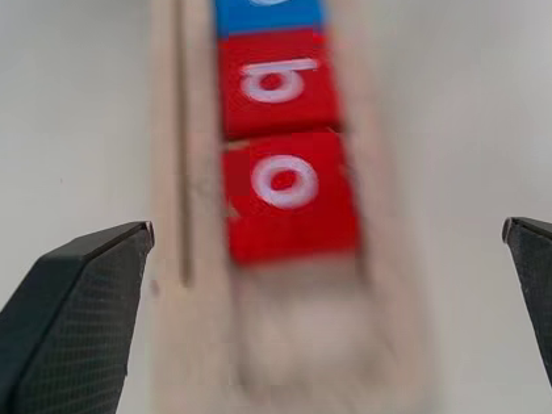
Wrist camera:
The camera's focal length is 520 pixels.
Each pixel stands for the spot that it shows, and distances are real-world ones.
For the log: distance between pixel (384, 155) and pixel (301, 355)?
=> Straight-line distance, pixel (384, 155) to pixel (301, 355): 5.7 centimetres.
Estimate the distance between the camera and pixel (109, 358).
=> Pixel (109, 358) sits 8.2 centimetres from the camera.
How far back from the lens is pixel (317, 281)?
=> From where the picture was taken, pixel (317, 281) is about 13.1 centimetres away.
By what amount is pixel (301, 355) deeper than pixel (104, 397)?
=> Compared with pixel (104, 397), pixel (301, 355) is farther from the lens by 4.7 centimetres.
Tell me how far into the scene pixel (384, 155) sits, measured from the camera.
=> Relative to the camera, pixel (384, 155) sits at a depth of 14.0 centimetres.
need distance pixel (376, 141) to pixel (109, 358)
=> Taking depth into account, pixel (376, 141) and pixel (109, 358) are 9.0 centimetres apart.
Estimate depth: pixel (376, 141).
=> The distance between the lens and pixel (376, 141) is 14.2 centimetres.
